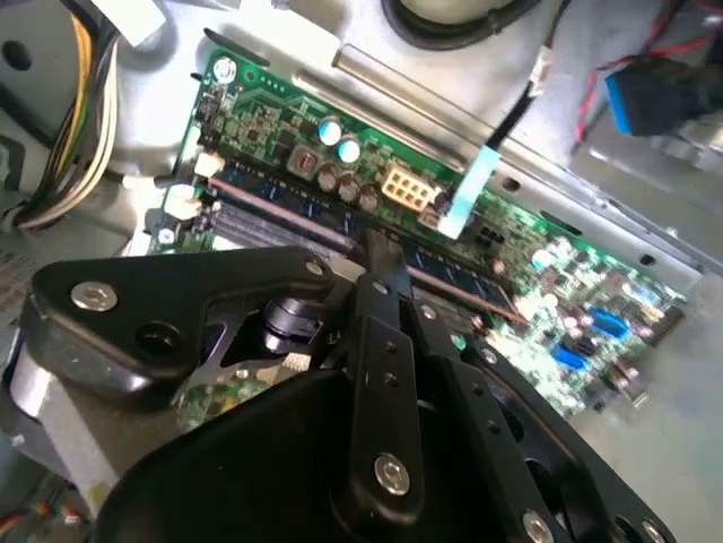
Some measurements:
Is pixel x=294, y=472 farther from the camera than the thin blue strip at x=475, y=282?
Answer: nope
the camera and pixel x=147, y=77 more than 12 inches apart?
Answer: nope
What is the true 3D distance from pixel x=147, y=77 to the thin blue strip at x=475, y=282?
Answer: 6.0 inches
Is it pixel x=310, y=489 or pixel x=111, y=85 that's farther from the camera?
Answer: pixel x=111, y=85
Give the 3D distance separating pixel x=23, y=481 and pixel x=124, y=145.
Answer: 6.2 inches
